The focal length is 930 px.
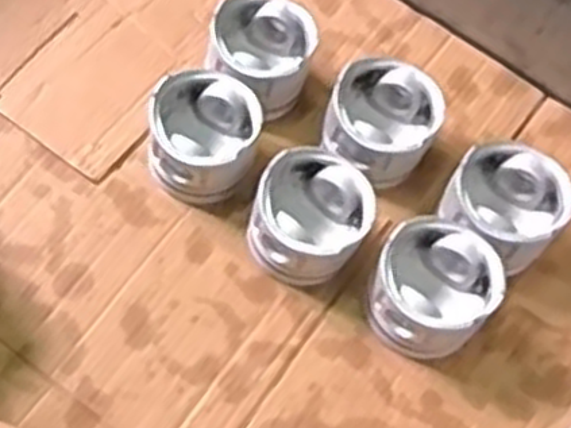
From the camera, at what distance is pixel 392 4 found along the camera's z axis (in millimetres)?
1062

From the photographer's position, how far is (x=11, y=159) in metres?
0.913

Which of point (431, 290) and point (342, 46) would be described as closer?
point (431, 290)

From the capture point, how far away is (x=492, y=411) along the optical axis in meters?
0.882

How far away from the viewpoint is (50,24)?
985 millimetres

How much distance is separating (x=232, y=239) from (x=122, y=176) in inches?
5.02

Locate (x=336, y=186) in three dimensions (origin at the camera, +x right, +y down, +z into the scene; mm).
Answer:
(45, -25, 874)

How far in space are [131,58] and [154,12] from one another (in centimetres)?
6.9

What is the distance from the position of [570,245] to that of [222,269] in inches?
13.65

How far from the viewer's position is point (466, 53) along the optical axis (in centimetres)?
105.0

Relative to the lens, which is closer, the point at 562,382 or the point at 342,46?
the point at 562,382

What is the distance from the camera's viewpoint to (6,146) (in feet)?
3.013

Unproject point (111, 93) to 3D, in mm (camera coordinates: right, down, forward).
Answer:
(-181, -125, 955)

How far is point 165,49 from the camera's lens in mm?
994

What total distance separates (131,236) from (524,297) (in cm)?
38.1

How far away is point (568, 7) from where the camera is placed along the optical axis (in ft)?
3.108

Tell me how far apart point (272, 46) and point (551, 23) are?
274mm

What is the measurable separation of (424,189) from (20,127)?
41.7cm

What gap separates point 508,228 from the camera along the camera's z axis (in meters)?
0.887

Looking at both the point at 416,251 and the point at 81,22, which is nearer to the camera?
the point at 416,251

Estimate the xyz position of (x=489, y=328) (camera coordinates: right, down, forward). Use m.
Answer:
(0.188, 0.108, 0.920)
